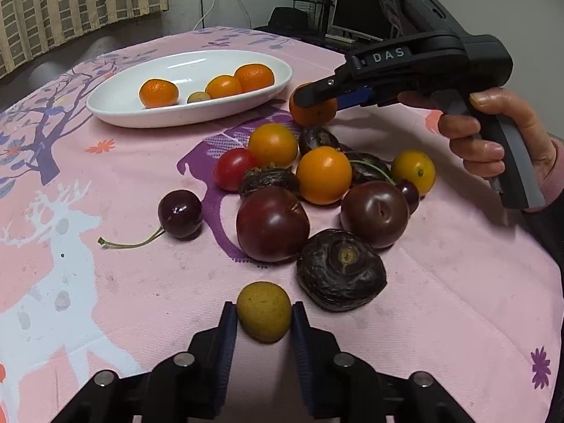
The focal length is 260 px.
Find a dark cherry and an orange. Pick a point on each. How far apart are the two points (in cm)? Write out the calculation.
Dark cherry: pixel (179, 209), depth ≈ 14.5 cm
Orange: pixel (324, 171), depth ≈ 15.5 cm
Difference across the image ≈ 8.9 cm
Depth difference = 15.5 - 14.5 = 1.0 cm
Straight-line distance = sqrt(difference across the image^2 + depth difference^2) = sqrt(8.9^2 + 1.0^2) = 9.0 cm
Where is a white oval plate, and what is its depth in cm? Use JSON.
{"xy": [115, 103], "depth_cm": 26.5}
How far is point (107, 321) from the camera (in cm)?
12.2
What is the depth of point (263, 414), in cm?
10.1
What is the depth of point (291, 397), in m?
0.106
